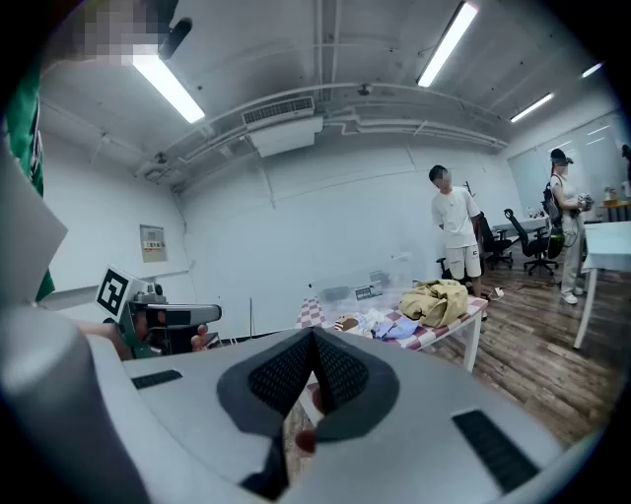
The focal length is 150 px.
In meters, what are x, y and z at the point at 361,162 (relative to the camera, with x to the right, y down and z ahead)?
(0.755, -1.539, 2.166)

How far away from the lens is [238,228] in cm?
217.1

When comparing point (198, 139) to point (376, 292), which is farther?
point (198, 139)

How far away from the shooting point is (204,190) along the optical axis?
215.3 cm

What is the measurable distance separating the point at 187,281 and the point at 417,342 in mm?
2991

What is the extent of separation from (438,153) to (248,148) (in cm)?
356.9

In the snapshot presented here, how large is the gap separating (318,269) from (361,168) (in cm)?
176.1

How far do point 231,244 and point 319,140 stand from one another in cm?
227.6

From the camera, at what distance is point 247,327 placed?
86.08 inches

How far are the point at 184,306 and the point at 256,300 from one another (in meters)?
2.26

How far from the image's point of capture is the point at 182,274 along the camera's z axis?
1.97m

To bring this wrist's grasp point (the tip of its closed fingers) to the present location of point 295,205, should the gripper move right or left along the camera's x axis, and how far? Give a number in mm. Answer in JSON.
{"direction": "left", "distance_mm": 299}

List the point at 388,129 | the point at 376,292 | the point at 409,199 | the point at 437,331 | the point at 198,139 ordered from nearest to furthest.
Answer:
the point at 437,331 < the point at 376,292 < the point at 198,139 < the point at 388,129 < the point at 409,199

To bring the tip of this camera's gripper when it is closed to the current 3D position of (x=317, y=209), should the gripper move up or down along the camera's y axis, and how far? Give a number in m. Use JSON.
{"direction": "up", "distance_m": 0.755}

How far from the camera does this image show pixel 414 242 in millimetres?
2146

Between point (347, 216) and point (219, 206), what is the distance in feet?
6.88

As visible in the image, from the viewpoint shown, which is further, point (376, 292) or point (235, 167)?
point (235, 167)

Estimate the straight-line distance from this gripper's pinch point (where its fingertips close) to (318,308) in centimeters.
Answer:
107.6

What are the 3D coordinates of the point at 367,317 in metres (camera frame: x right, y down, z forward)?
(0.236, 0.281, 0.632)

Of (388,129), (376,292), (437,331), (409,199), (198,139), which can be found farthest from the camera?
(409,199)

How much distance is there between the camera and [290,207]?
7.124 feet

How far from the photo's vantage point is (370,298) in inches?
31.17

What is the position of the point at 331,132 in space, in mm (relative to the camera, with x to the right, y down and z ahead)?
(283, -2158, 2148)

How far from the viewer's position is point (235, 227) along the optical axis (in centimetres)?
217.1

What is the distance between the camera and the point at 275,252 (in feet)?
7.12

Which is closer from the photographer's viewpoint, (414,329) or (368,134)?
(414,329)

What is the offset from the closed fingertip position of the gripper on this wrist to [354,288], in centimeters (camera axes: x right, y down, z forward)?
(22.0, 12.8, 68.4)
